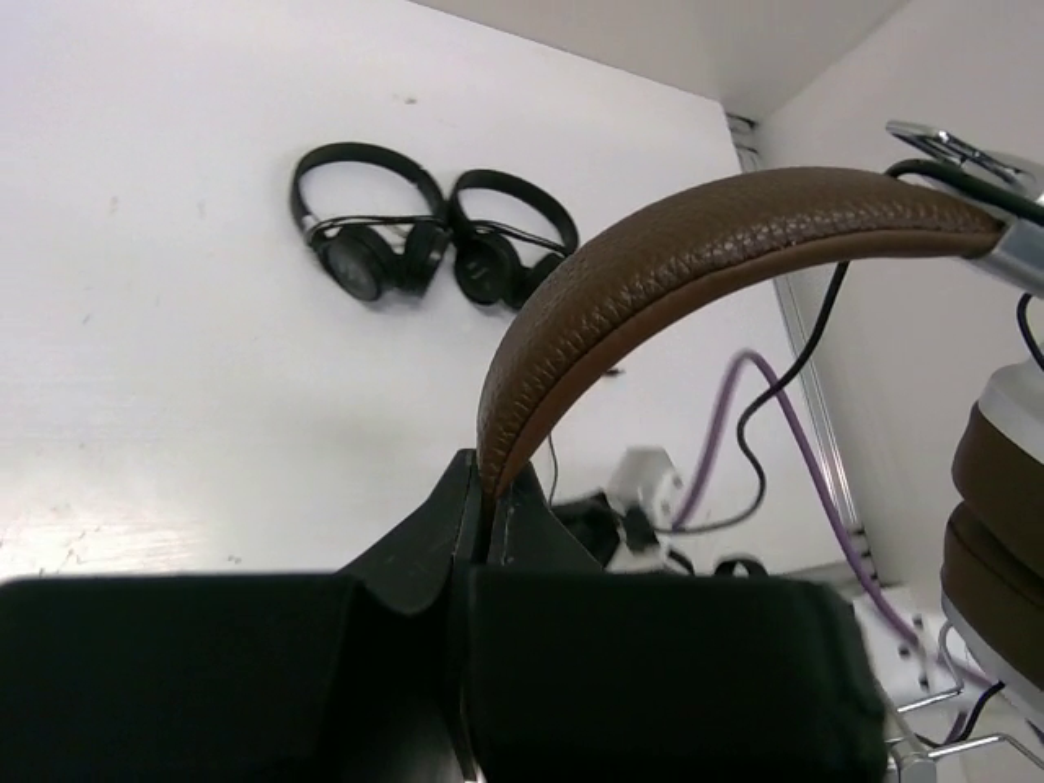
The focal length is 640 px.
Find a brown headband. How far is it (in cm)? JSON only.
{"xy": [712, 240], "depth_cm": 9.6}
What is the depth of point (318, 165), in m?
0.610
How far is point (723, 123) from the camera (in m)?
0.967
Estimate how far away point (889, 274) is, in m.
0.852
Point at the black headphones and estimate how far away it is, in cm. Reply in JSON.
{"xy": [356, 256], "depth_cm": 53.7}
